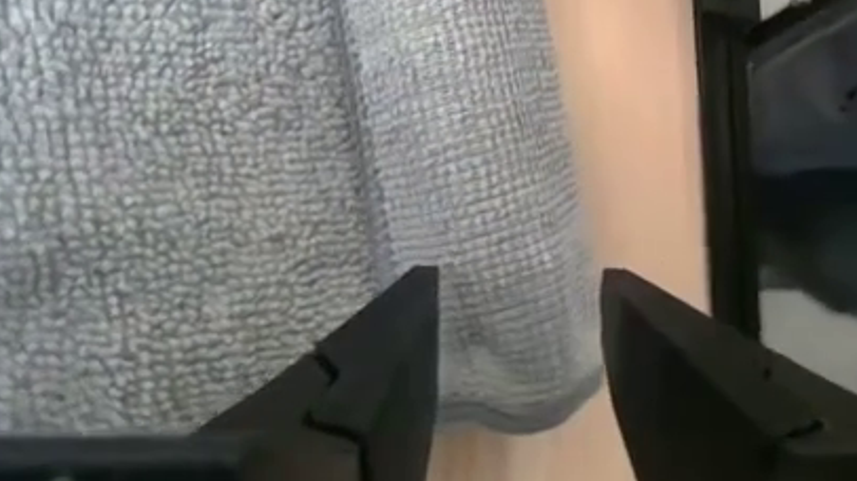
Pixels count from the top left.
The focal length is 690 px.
Query: Lateral offset direction of the grey towel at (169,104) relative to the TCP: left or right?
Result: Left, no doubt.
Query: How much farther forward along the approach axis is the grey towel at (169,104) than the fingertips?
Result: 0.8 centimetres ahead.
